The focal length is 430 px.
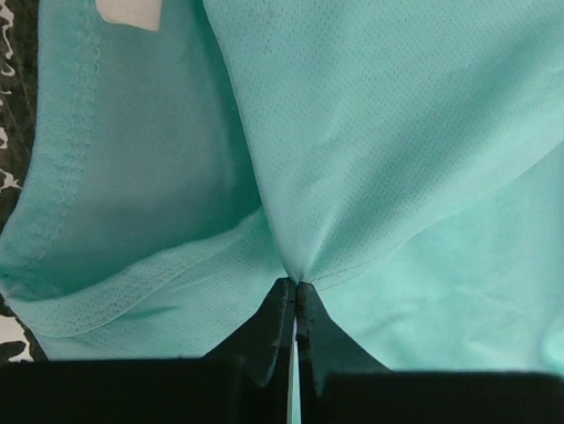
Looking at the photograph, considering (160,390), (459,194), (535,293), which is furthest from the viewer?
(535,293)

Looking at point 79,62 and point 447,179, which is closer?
point 79,62

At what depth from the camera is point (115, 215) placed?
134mm

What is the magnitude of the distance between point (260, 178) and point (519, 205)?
143 mm

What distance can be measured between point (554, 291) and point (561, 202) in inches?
2.72

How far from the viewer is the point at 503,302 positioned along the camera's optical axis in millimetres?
241

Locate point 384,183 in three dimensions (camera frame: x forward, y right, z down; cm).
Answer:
(15.1, 3.6, -1.0)

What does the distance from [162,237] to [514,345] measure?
243mm

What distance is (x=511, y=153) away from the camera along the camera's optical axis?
0.162 meters

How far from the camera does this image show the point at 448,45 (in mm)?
144

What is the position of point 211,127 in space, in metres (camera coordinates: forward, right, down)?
(0.135, -0.021, -0.026)

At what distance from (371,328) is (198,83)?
0.465ft

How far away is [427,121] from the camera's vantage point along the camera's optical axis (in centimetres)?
15.0

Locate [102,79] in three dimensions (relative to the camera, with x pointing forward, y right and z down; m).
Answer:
(0.117, -0.047, -0.035)

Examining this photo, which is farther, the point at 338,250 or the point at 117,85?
the point at 338,250

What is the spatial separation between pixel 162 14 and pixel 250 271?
89mm

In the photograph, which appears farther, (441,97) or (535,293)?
(535,293)

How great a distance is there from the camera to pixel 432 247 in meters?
0.197

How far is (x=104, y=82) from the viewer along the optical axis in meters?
0.118

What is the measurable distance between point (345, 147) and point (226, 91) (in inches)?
1.68

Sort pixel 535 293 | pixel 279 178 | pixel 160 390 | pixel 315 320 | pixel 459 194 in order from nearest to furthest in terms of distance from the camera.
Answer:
pixel 160 390, pixel 315 320, pixel 279 178, pixel 459 194, pixel 535 293

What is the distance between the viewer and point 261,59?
0.413 feet

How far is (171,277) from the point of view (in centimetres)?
14.8
